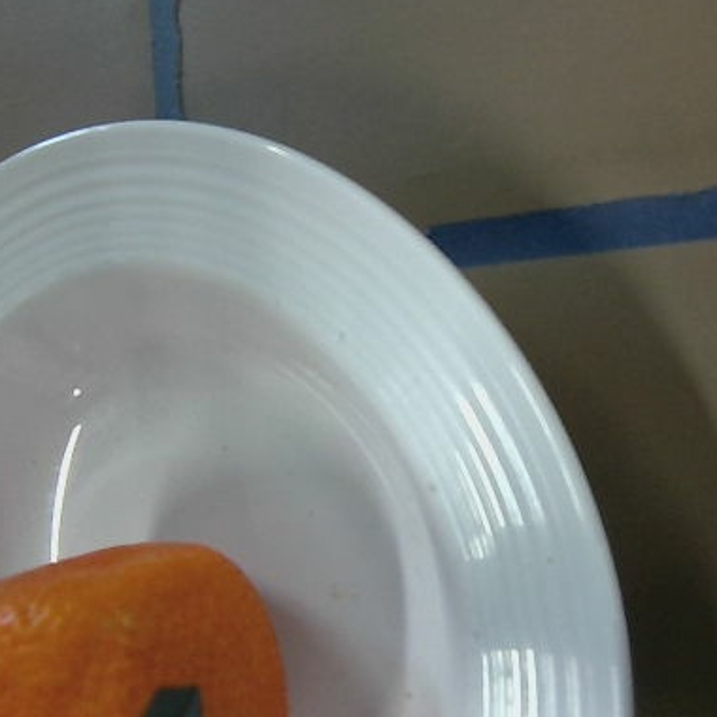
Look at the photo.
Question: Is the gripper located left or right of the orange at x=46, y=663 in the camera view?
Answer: Right.

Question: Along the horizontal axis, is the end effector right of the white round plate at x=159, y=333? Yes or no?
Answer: Yes.

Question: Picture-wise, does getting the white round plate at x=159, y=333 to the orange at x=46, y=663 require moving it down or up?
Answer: Down.

